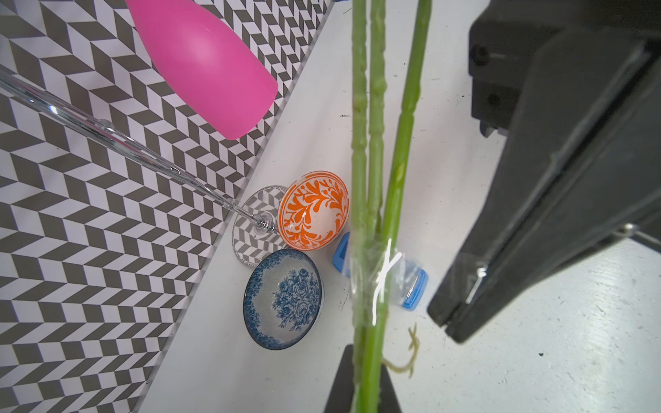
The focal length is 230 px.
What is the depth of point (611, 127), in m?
0.052
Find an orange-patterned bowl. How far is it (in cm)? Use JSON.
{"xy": [313, 211], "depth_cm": 36.4}
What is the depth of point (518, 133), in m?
0.062
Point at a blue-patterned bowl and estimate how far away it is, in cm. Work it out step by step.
Pixel: (283, 298)
Edge pixels: (248, 282), (317, 316)
Size in the image = √((317 - 248)² + (316 - 282)²) = 77 px
True size ≈ 11.0 cm
Distance from the camera = focal length × true size / size in the image = 230 × 11.0 / 77 = 32.9 cm
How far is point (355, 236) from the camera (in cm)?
6.8
